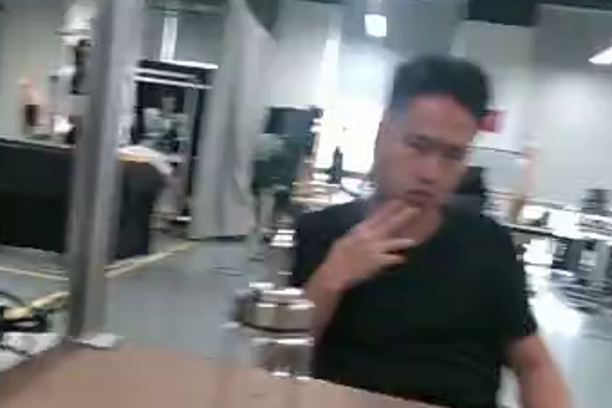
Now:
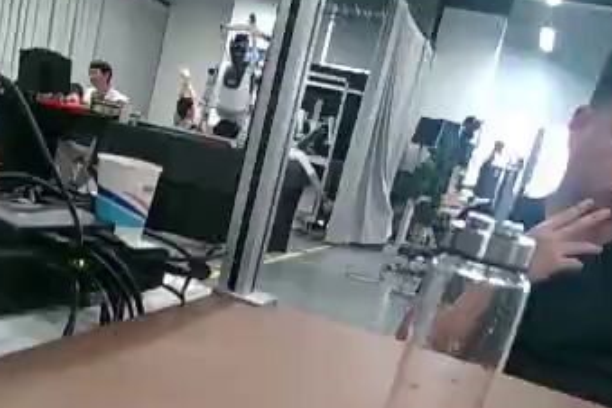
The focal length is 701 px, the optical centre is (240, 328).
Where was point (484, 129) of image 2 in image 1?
[327, 116]
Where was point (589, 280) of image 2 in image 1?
[410, 272]
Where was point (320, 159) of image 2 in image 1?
[176, 156]
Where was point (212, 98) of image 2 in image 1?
[58, 106]
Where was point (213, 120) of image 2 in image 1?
[64, 127]
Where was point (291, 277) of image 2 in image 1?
[160, 278]
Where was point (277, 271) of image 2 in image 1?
[144, 275]
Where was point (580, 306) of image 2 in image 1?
[407, 299]
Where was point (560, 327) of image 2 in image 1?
[392, 321]
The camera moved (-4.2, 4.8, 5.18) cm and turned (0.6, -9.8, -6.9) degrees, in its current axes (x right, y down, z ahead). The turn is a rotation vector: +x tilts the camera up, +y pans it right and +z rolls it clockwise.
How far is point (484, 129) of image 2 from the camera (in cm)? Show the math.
In image 1: (327, 116)
Lens distortion: small
Corrected for the turn = (327, 116) rotated by (-0.6, 9.8, 6.9) degrees = (478, 135)
Parallax in x = 478 - 484 = -6 px, too small to triangulate
Depth by eye ≈ 642.9 cm
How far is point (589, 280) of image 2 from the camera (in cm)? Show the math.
In image 1: (410, 272)
Lens distortion: small
Corrected for the turn = (410, 272) rotated by (-0.6, 9.8, 6.9) degrees = (549, 306)
Parallax in x = 549 - 589 = -40 px
Pixels from centre = 549 - 240 = 309 px
Depth = (focal length × move right - pixels from centre × move ahead) / parallax = (701 × (-4.2) - 309 × 5.18) / (-40) = (-2944.2 - 1600.62) / (-40) = -4544.82 / (-40) = 113.6 cm
